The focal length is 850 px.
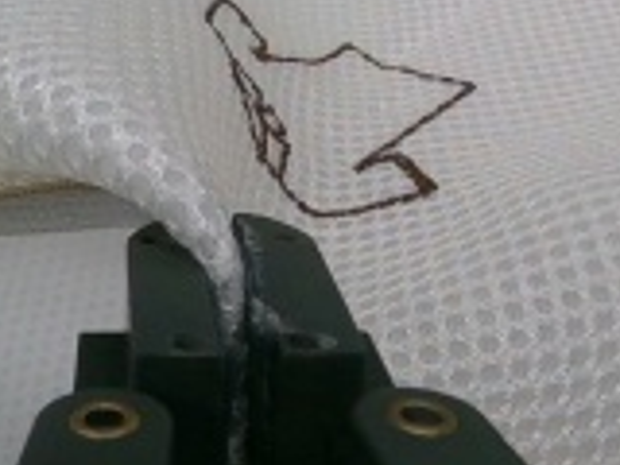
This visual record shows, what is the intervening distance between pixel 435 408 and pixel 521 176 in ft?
0.340

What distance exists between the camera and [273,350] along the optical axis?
0.265 feet

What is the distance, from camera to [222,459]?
81 millimetres

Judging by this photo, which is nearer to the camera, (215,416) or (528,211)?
(215,416)

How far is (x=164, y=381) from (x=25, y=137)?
0.139ft

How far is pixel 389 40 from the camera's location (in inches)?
8.50

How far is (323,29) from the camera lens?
0.725 ft

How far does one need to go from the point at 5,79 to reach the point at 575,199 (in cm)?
9.4

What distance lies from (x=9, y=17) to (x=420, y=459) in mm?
90

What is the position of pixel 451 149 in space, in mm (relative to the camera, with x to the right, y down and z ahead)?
(29, -17, 187)

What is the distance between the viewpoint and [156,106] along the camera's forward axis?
0.117 m

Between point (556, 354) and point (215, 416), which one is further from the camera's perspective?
point (556, 354)

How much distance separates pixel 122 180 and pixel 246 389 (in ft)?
0.097

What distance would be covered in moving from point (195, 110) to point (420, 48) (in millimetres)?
92

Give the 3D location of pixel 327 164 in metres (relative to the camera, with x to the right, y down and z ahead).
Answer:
(0.003, -0.014, 0.185)

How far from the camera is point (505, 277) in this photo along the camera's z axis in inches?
5.31

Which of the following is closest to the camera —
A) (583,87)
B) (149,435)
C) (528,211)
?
(149,435)

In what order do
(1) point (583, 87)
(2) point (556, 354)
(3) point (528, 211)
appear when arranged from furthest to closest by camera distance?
(1) point (583, 87)
(3) point (528, 211)
(2) point (556, 354)

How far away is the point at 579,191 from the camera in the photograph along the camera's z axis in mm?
153

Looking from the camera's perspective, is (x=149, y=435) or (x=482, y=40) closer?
(x=149, y=435)

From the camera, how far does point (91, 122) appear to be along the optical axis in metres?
0.100

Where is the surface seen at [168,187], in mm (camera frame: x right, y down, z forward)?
(-17, -5, 98)

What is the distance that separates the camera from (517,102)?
0.198 metres
